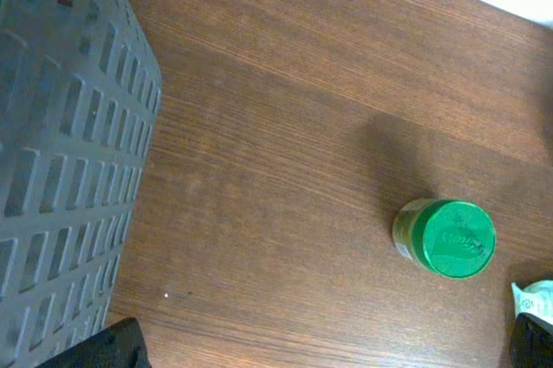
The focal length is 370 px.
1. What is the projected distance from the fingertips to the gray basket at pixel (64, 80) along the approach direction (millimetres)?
I'd say 98 millimetres.
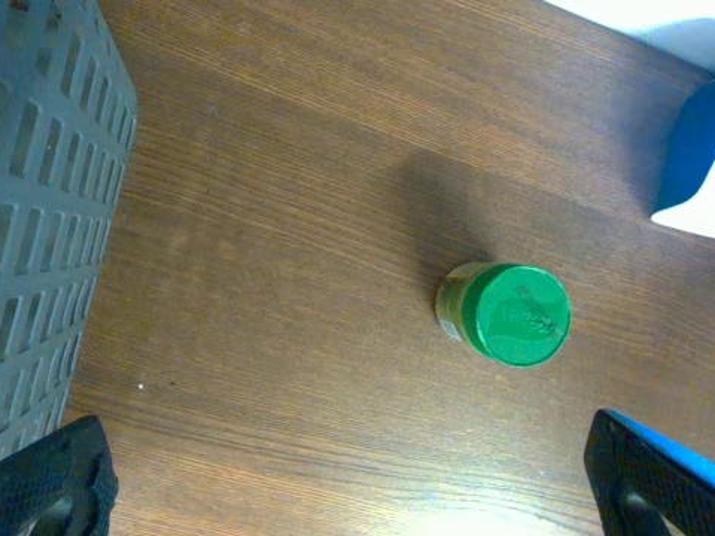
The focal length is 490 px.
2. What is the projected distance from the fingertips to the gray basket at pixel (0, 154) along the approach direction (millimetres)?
I'd say 88 millimetres.
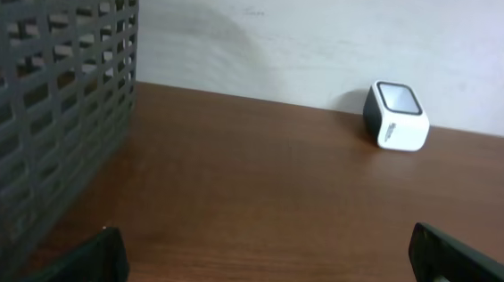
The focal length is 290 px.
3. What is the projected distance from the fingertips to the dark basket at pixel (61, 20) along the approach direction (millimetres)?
I'd say 161 millimetres.
